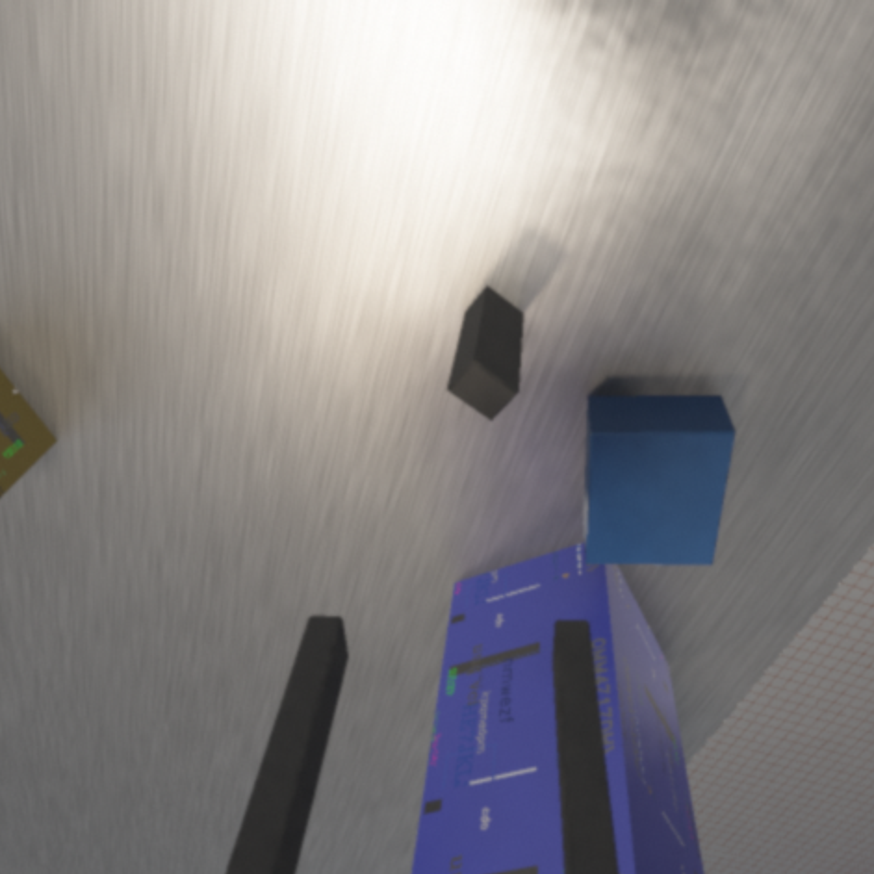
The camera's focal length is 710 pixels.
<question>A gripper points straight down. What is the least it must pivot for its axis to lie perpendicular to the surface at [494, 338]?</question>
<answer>90 deg.</answer>
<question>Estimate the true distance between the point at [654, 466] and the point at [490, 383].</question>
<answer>3.1 in.</answer>
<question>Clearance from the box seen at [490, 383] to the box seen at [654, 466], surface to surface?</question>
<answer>1.5 in.</answer>
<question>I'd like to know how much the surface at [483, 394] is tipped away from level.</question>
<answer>0 deg.</answer>
